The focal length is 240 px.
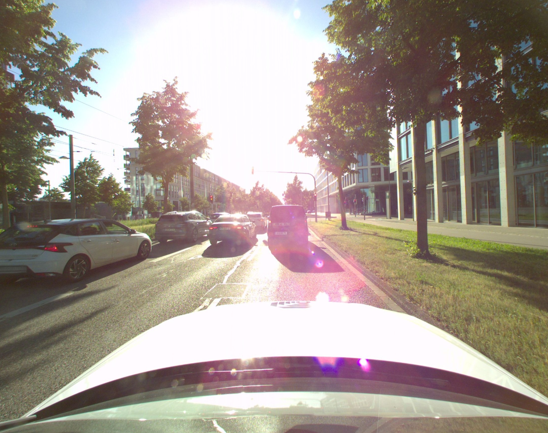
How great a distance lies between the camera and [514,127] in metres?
5.02

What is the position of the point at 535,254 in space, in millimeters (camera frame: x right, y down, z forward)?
(7663, 1100, 6739)

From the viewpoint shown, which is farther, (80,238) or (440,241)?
(440,241)

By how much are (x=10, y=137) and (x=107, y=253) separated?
4678 mm

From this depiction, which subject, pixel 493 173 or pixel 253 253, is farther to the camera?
pixel 493 173

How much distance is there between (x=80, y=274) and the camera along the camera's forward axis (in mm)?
5916

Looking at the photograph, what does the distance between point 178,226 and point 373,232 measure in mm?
10595

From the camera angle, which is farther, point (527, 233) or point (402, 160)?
point (402, 160)

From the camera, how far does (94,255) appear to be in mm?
6400

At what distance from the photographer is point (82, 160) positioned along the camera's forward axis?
128 ft

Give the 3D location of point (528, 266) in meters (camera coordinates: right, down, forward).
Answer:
(6.04, 1.17, 5.48)

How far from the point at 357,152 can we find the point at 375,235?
4981 mm

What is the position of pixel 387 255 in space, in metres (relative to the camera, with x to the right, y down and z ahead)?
(3.33, 1.13, 6.96)

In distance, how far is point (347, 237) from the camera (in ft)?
38.5

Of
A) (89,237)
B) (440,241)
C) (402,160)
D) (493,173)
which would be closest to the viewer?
(89,237)

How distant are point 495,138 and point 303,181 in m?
65.1

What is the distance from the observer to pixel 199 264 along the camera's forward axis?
7264mm

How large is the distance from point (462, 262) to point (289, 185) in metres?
65.7

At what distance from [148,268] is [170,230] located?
521 centimetres

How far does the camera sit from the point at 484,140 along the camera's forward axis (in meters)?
6.31

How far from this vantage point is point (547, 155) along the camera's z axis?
49.2 ft

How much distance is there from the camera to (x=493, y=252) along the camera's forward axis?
703cm

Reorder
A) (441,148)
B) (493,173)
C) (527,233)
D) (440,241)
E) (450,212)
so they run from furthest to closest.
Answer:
(450,212) → (441,148) → (493,173) → (527,233) → (440,241)
